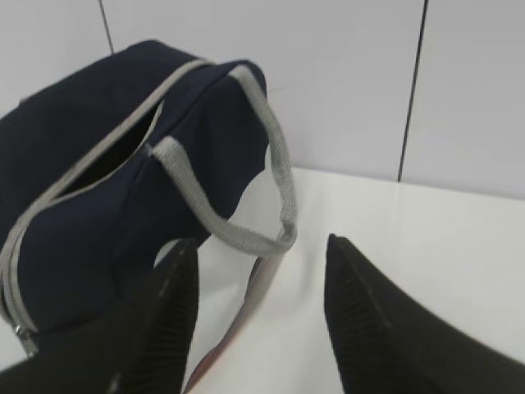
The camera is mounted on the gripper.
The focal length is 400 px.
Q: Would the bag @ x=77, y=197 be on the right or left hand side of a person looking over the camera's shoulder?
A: left
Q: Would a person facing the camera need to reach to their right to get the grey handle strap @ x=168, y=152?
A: yes
